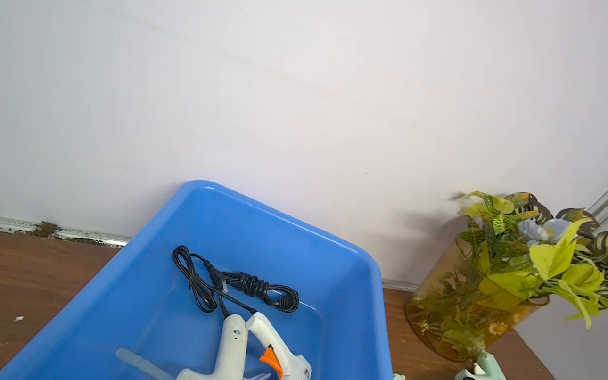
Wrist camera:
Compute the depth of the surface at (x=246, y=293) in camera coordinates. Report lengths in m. roughly 0.476 m
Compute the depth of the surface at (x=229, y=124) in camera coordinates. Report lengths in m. roughly 0.451 m
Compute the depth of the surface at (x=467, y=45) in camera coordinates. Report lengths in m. roughly 0.480 m
